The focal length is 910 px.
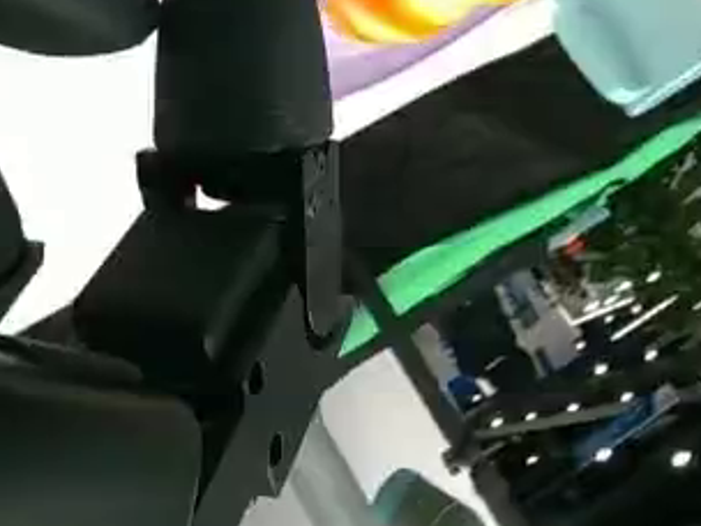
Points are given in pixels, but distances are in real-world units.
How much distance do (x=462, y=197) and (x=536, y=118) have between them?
0.416 ft

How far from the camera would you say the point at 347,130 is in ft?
2.006

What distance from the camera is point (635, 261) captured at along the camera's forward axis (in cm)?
477.2

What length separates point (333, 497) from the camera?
185.9cm

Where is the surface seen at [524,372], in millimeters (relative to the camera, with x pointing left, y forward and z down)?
(-842, 4728, 534)

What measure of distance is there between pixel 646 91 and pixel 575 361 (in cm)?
439.4

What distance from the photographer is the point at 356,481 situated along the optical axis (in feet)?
6.182

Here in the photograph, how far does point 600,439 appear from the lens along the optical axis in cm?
522.3

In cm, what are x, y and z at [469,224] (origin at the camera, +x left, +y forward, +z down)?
(-12.3, 99.3, -4.2)

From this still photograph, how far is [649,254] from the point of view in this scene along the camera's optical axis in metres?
4.757

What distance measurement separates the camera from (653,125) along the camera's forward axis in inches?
42.25

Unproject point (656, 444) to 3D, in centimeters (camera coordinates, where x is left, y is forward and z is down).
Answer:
(-157.7, 512.8, 93.9)

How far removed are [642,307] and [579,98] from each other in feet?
12.919

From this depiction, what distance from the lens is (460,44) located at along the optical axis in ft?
1.868

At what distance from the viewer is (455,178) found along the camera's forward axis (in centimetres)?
99.6
